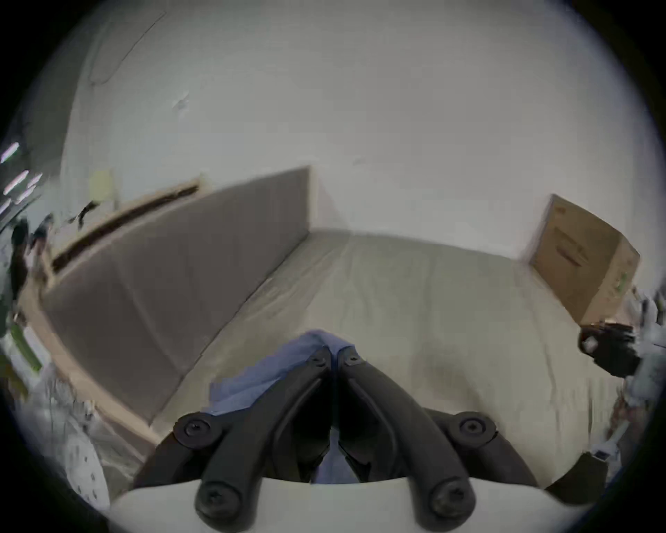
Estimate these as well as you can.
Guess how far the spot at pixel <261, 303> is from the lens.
~0.641 meters
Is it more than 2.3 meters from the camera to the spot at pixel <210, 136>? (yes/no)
no
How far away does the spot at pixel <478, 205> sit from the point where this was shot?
~0.869 meters
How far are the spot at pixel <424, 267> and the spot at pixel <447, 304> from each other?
~0.259 meters
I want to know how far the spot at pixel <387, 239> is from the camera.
~1.107 meters
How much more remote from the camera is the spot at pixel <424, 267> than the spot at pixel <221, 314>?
~0.330 meters
